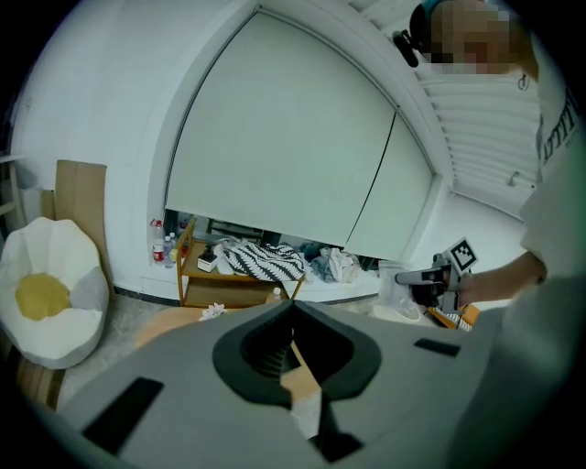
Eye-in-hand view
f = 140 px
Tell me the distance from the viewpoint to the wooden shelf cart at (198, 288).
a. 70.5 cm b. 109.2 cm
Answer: a
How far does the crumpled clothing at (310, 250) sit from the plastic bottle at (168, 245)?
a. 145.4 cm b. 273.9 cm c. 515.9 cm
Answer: a
